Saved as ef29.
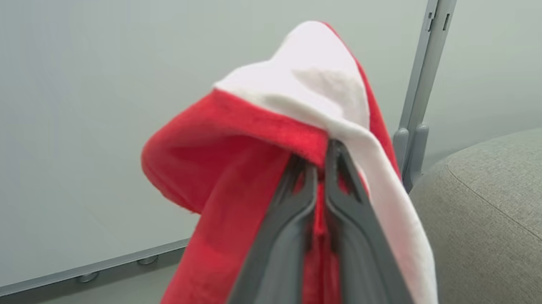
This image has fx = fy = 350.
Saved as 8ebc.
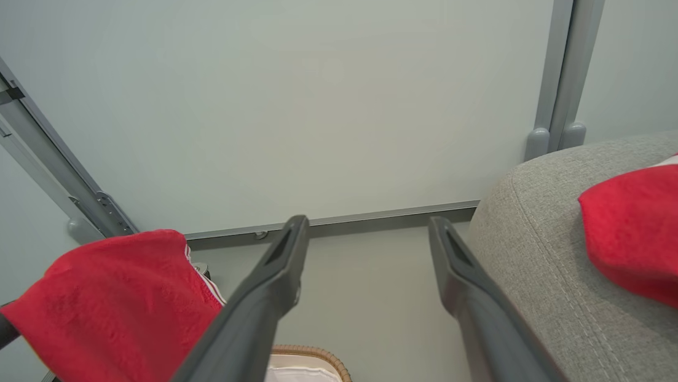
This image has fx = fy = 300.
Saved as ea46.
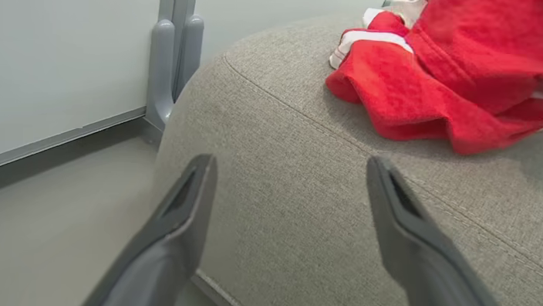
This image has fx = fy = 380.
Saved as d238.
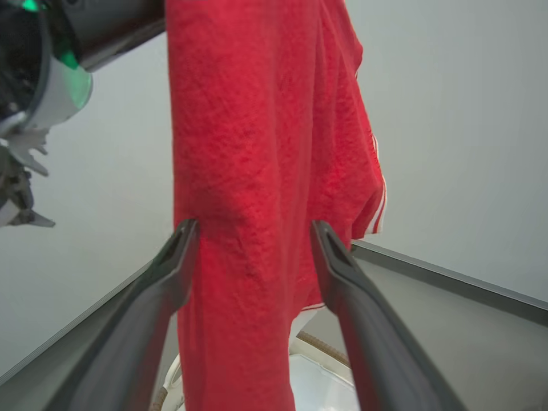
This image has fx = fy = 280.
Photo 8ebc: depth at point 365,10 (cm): 46.1
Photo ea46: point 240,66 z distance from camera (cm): 34.0
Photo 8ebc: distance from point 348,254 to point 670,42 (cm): 69.5
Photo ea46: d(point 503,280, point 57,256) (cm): 49.1
